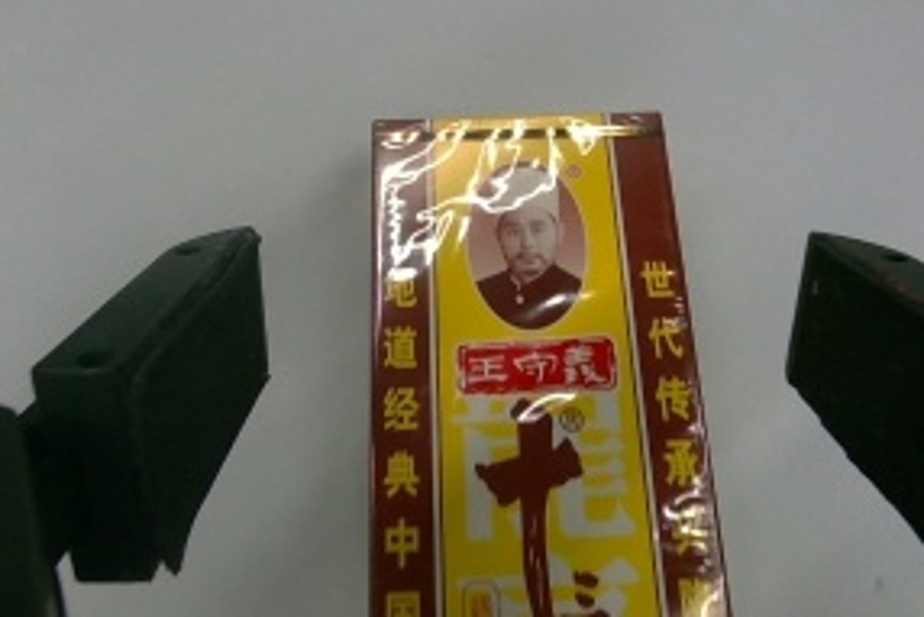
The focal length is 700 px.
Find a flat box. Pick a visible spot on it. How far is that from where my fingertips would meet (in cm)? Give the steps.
Where the fingertips would meet: pixel (518, 276), depth ≈ 11.4 cm
Flat box: pixel (525, 389), depth ≈ 12.4 cm
Ahead = object depth - fingertip depth = 12.4 - 11.4 = 1.0 cm
Right of the fingertips ≈ 0.2 cm
Down from the fingertips ≈ 2.1 cm
Distance = √(ahead² + right² + down²) = √(1.0² + 0.2² + 2.1²) = 2.3 cm
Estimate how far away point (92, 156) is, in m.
0.165
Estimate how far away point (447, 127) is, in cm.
14.0
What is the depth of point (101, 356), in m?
0.067
